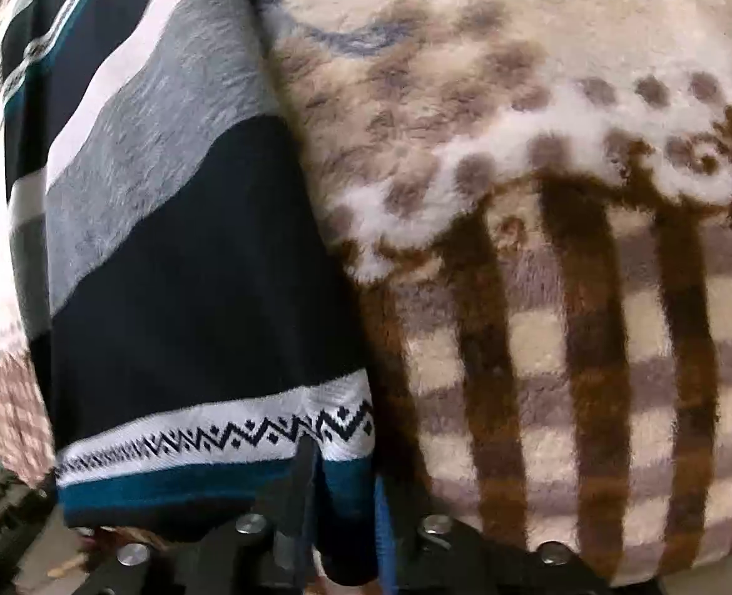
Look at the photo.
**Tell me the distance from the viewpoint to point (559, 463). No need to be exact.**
Somewhere near 10 centimetres.

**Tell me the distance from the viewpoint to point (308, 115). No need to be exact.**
Somewhere near 12 centimetres.

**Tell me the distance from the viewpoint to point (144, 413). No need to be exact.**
Somewhere near 15 centimetres.

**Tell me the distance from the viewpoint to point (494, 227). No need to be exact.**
Somewhere near 10 centimetres.

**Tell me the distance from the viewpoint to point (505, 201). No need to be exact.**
Somewhere near 10 centimetres.

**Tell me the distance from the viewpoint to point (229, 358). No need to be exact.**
Somewhere near 13 centimetres.

